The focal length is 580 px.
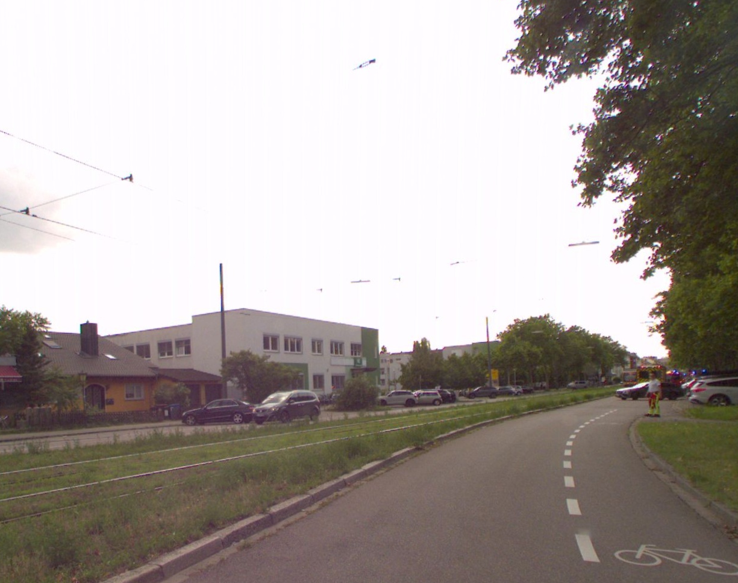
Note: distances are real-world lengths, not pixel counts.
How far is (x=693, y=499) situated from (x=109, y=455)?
1193 centimetres

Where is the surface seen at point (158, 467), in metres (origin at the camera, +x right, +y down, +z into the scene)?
(-4.36, 3.53, 11.20)

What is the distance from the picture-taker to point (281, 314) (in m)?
58.0

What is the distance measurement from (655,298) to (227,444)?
159ft

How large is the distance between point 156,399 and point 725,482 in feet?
117

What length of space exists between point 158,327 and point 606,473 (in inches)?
2062

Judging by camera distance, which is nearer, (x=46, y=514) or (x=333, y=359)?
(x=46, y=514)

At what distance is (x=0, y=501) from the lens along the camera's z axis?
7.13 meters

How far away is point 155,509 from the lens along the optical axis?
249 inches

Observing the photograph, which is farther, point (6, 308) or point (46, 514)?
point (6, 308)

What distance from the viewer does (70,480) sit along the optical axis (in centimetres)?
942

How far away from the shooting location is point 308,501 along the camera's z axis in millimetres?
7216

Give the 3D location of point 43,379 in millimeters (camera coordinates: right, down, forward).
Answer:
(-18874, 4750, 30542)

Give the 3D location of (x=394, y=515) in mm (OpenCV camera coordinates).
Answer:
(286, 2619, 6881)

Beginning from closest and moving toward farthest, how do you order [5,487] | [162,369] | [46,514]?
1. [46,514]
2. [5,487]
3. [162,369]

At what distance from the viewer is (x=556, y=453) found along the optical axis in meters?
13.1

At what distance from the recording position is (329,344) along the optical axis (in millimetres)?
66301

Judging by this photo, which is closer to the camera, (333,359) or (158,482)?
(158,482)

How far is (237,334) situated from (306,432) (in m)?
33.4

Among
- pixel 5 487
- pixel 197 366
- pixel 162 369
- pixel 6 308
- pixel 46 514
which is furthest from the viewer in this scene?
pixel 197 366

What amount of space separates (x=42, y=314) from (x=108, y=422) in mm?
8450

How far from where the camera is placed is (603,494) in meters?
8.52

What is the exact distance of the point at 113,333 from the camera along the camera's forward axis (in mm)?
58986
